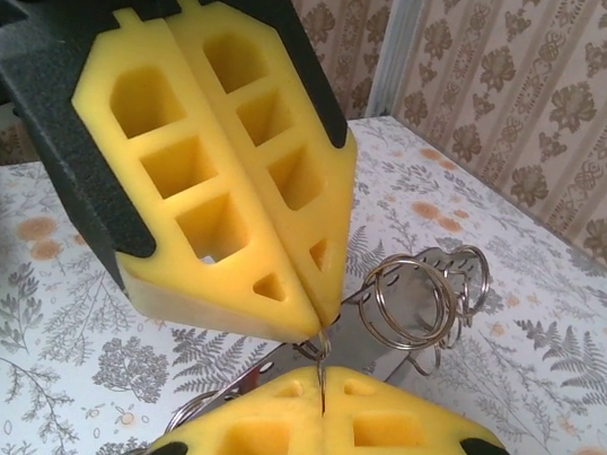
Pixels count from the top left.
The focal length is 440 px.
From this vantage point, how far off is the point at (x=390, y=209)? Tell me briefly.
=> Seen from the camera, the point at (x=390, y=209) lies at a depth of 0.626 metres.
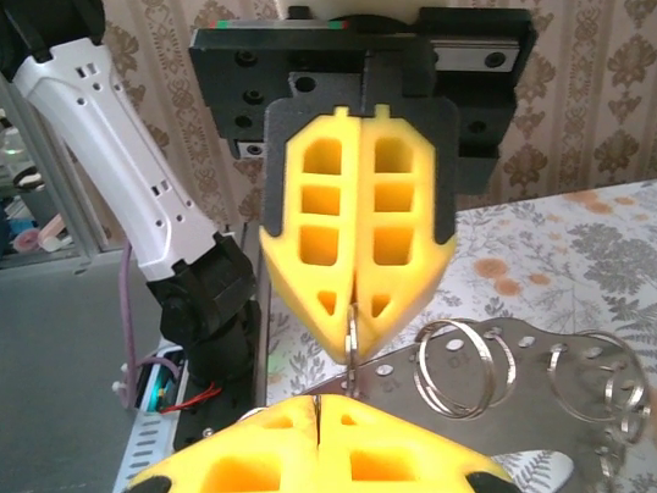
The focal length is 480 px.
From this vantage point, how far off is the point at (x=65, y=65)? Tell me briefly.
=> Seen from the camera, the point at (x=65, y=65) lies at a depth of 0.341 metres.
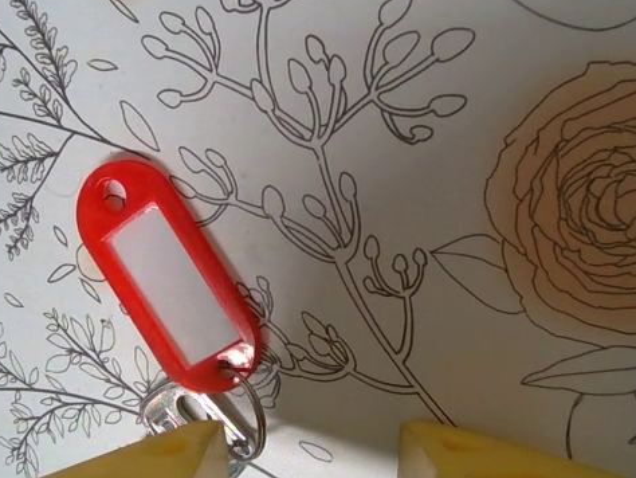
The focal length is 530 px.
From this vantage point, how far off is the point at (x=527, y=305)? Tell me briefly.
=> Seen from the camera, the point at (x=527, y=305) lies at a depth of 0.080 metres.
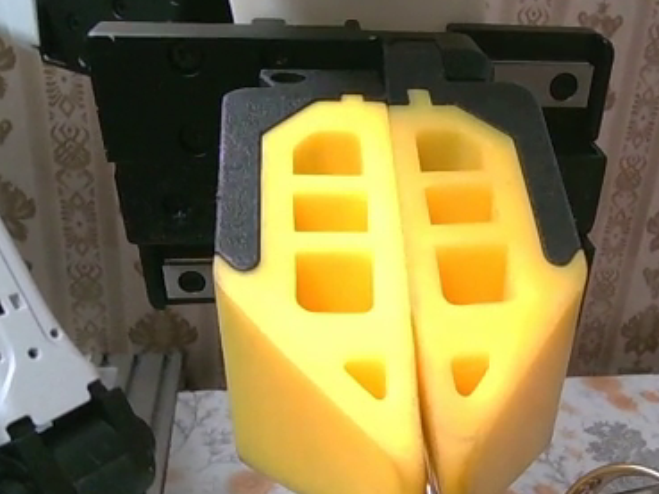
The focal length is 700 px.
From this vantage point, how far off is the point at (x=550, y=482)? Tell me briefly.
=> Seen from the camera, the point at (x=550, y=482) lies at a depth of 0.576 metres.
